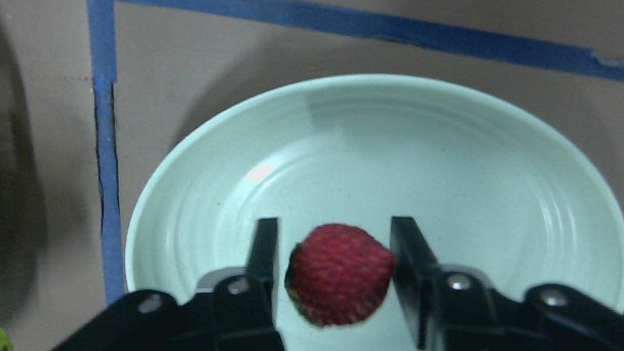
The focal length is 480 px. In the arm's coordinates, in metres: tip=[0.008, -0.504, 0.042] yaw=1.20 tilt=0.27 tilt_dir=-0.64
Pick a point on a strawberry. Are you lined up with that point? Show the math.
Strawberry: pixel (340, 272)
Where the gripper would land: (338, 244)
Error right in the image ≈ 0.002 m
Error up in the image ≈ 0.002 m
Image right, in the arm's axes = (cos(yaw), sin(yaw)) = (cos(1.20), sin(1.20)) = (0.362, 0.932)
Image up, in the arm's axes = (-sin(yaw), cos(yaw)) = (-0.932, 0.362)
Move = error right × image right + error up × image up = 0.002 × (0.362, 0.932) + 0.002 × (-0.932, 0.362) = (-0.001, 0.003) m
Goal = tip + move = (0.008, -0.504) + (-0.001, 0.003) = (0.007, -0.501) m
Distance to move = √((-0.001)² + 0.003²) = 0.003 m
Lined up (within 0.02 m)? 0.003 < 0.02, so yes
